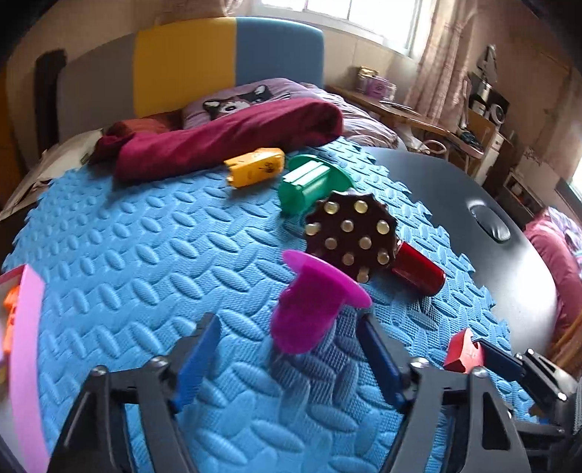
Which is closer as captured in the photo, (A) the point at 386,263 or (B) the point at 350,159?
(A) the point at 386,263

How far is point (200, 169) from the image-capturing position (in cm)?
24.2

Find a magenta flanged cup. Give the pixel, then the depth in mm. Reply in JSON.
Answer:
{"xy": [309, 306], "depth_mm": 106}

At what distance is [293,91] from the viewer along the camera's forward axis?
1.774ft

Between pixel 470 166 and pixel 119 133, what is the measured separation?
2.285 m

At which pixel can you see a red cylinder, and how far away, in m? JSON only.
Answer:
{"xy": [418, 269], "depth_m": 0.151}

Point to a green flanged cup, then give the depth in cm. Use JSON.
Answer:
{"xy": [312, 182], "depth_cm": 18.9}

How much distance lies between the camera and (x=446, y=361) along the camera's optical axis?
0.368ft

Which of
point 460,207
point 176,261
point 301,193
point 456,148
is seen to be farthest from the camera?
point 456,148

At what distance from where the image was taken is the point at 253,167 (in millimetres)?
215

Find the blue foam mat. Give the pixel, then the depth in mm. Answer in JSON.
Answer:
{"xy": [142, 254], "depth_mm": 150}

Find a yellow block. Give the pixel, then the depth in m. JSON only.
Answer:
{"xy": [254, 166], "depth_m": 0.215}

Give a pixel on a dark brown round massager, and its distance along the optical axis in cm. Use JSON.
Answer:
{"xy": [350, 232], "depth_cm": 13.1}

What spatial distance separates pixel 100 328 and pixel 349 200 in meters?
0.185

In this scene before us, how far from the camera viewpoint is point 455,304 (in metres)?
0.157

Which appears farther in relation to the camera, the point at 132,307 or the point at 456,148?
the point at 456,148

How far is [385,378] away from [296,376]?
0.055m

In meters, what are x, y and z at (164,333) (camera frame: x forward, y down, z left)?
(0.113, 0.057, 0.077)

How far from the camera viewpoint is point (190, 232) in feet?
0.567

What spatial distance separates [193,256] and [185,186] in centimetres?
10.0

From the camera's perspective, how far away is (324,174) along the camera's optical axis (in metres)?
0.199

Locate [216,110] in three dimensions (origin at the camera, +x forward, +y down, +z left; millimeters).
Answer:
(559, -367, 212)

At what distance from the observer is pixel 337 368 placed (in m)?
0.114
